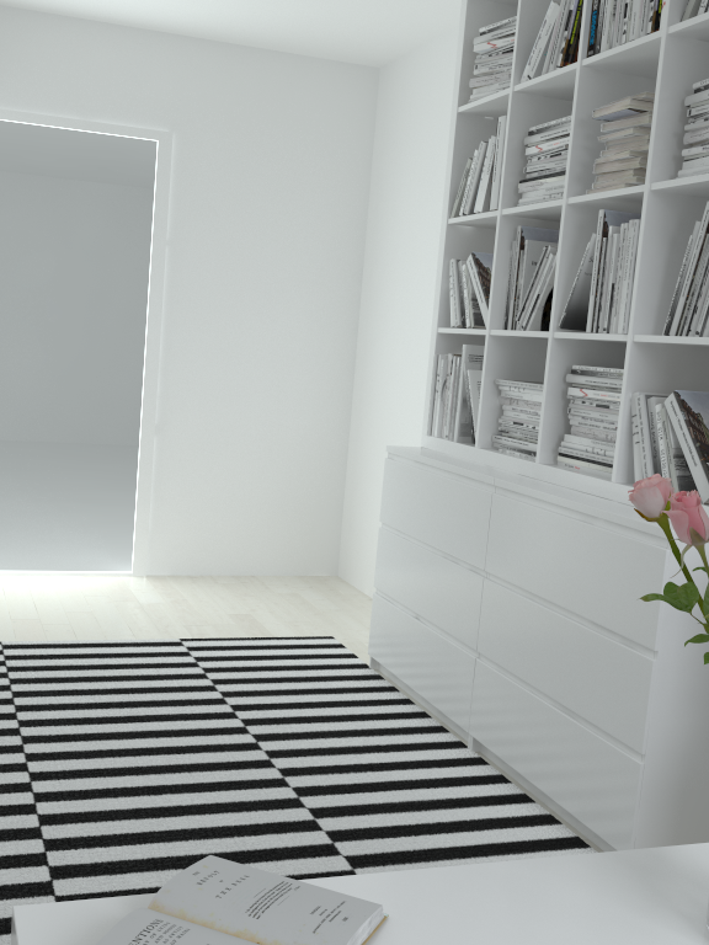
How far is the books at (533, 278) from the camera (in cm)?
347.4
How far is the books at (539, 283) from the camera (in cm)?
345.2
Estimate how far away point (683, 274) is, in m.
2.655
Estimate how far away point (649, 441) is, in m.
2.760
